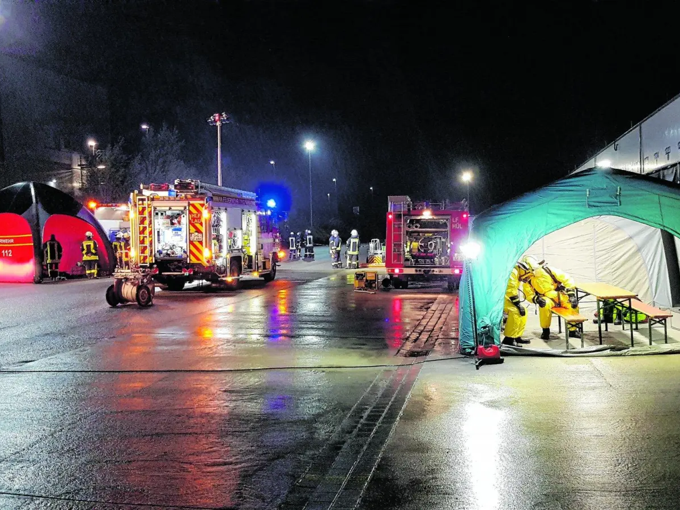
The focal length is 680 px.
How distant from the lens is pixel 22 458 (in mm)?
5359

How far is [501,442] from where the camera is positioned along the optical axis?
556cm

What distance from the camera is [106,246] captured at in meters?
27.2

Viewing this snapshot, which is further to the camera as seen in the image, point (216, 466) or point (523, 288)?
point (523, 288)

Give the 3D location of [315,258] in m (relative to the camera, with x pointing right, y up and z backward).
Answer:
(-1.61, -0.20, -44.11)

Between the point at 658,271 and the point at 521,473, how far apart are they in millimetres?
8668

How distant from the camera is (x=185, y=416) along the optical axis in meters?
6.52

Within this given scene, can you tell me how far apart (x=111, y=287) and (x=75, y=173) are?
45054 millimetres

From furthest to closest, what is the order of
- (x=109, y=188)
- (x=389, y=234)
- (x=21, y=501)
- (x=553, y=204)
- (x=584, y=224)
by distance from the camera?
1. (x=109, y=188)
2. (x=389, y=234)
3. (x=584, y=224)
4. (x=553, y=204)
5. (x=21, y=501)

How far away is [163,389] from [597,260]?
29.1ft

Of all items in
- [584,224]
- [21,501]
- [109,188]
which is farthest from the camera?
[109,188]

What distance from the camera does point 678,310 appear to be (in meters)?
10.9

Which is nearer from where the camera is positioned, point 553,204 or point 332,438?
point 332,438

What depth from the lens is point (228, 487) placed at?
4.71m

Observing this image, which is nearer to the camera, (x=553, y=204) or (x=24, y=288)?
(x=553, y=204)

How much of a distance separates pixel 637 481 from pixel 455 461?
1.27m

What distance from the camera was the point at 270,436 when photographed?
5.90 metres

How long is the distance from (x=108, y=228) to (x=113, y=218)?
57cm

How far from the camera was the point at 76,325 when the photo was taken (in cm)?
1292

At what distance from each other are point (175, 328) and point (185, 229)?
7.18m

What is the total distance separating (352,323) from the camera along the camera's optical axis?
1296cm

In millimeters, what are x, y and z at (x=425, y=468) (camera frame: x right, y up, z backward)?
(633, -1582, -5007)

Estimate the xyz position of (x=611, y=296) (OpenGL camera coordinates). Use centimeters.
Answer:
(392, -60, -974)
